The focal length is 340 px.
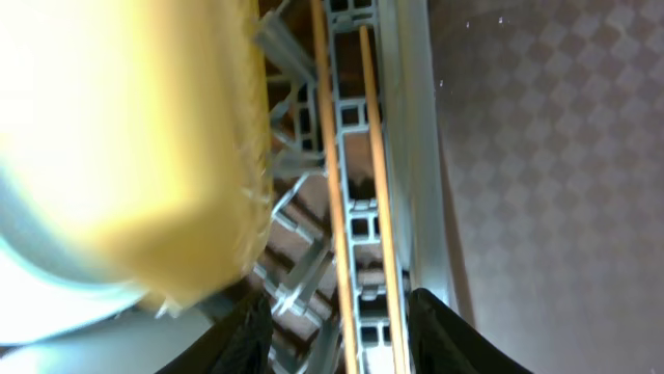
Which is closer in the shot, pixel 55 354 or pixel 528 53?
pixel 55 354

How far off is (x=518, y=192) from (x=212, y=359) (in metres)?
0.20

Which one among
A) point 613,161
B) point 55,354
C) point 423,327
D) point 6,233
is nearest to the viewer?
point 423,327

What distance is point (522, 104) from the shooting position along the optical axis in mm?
199

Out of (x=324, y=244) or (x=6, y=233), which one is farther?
(x=324, y=244)

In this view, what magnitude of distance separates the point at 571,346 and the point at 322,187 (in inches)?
7.17

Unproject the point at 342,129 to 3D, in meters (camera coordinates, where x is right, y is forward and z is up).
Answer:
(0.005, 0.199, 0.034)

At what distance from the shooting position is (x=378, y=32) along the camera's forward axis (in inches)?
7.43

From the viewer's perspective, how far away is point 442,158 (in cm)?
20.8

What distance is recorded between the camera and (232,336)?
0.07 meters

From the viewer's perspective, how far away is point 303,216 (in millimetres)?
216

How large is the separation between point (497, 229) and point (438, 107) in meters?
0.08

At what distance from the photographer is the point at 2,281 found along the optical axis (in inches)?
4.53

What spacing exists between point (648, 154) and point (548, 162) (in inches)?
2.12

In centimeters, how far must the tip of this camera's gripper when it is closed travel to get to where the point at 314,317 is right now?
13.2

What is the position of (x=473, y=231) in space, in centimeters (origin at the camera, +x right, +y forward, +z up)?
(8.6, 20.8, -2.7)

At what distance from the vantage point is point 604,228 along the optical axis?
198mm

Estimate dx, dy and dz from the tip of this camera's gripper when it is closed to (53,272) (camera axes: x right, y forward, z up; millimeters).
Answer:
(-100, 24, 3)

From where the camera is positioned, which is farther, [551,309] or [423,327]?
[551,309]

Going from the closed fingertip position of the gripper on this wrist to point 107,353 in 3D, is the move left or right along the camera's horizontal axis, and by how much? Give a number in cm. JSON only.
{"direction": "left", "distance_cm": 10.1}

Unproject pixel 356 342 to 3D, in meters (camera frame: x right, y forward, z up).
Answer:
(0.013, 0.201, -0.093)

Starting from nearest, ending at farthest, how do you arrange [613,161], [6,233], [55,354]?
[6,233]
[55,354]
[613,161]

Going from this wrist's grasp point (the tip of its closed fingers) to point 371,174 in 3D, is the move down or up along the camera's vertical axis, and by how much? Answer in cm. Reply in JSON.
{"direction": "up", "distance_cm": 4.2}

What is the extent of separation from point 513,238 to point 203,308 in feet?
0.63

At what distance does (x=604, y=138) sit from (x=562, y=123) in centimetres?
2.5

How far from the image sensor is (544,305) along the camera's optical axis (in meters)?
0.20

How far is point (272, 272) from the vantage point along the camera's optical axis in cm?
22.1
